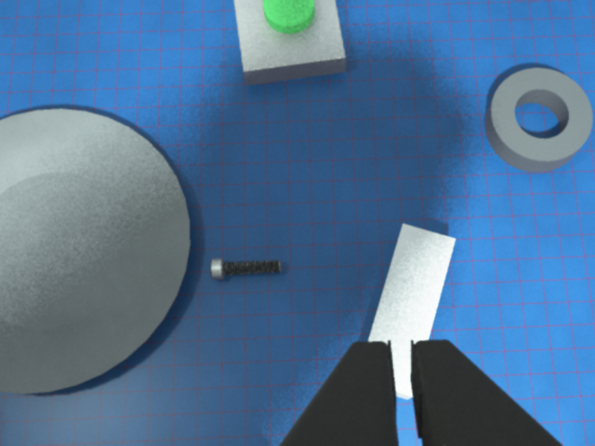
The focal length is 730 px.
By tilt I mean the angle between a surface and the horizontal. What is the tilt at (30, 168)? approximately 26 degrees
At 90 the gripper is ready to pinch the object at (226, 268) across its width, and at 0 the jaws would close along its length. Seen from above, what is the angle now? approximately 2 degrees
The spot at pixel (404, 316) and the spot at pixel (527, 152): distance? approximately 0.122 metres
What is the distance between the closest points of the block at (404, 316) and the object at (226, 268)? approximately 0.058 metres
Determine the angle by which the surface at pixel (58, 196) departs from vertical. approximately 90 degrees
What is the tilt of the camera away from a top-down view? approximately 17 degrees
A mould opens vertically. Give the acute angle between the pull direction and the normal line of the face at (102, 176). approximately 26 degrees
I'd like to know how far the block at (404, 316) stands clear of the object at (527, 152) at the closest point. approximately 0.067 metres
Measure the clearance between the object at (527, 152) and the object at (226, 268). approximately 0.145 metres
